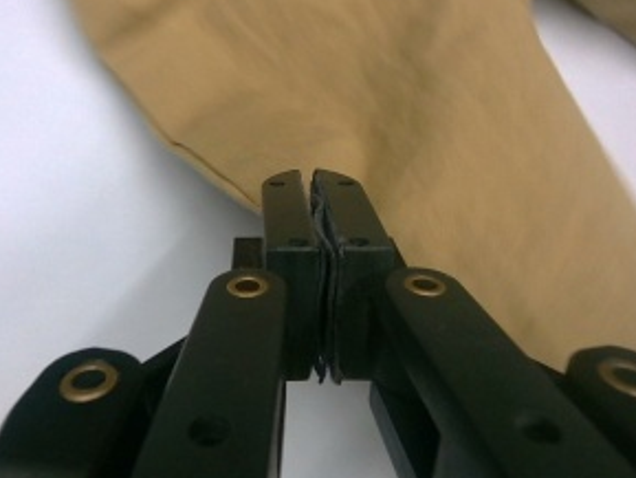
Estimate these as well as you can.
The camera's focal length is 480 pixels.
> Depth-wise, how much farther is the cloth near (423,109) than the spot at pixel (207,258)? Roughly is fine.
approximately 1 inch
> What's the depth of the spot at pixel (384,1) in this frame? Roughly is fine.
approximately 7 inches
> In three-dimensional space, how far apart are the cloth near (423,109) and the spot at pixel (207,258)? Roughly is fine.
approximately 4 inches
